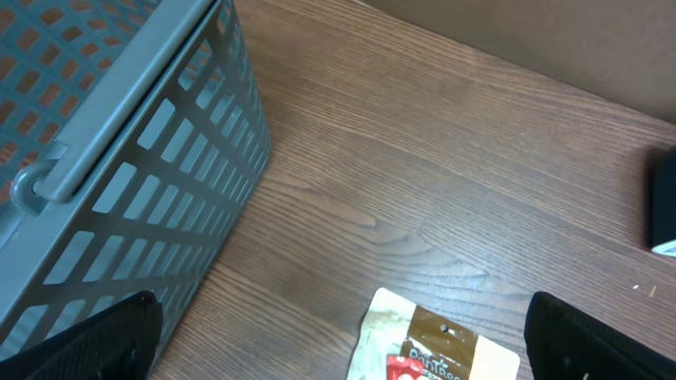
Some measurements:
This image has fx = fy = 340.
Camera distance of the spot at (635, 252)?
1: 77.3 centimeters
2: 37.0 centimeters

2

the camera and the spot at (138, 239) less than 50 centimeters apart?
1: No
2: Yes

2

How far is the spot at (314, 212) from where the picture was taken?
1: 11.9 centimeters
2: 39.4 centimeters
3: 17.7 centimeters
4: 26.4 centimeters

2

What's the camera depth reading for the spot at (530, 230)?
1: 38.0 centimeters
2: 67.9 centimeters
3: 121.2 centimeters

1

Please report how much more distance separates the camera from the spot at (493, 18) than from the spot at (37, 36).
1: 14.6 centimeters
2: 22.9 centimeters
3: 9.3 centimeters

3

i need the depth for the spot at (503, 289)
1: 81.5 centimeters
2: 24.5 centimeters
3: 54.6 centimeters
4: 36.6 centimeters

4

